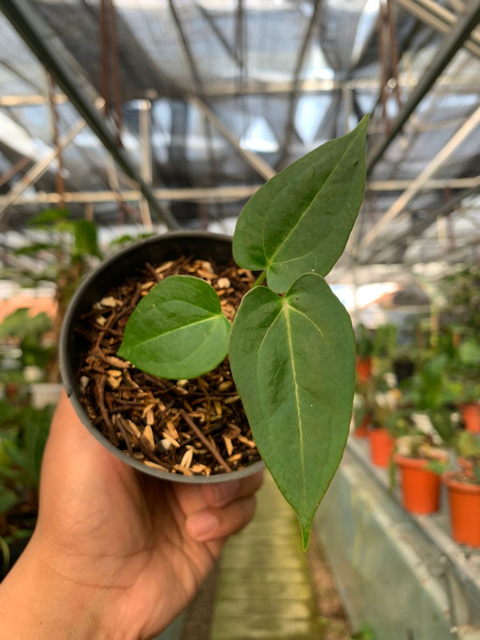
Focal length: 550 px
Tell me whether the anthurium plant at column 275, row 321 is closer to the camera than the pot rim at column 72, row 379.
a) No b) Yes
b
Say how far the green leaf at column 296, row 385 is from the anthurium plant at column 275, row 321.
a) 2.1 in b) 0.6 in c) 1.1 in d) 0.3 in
c
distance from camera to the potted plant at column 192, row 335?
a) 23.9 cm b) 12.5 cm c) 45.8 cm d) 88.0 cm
a
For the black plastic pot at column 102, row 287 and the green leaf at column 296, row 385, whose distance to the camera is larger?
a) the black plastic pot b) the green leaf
a
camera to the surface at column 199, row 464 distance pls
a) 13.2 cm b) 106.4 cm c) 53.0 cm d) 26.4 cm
d
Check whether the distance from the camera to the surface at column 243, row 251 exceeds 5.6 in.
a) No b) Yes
b
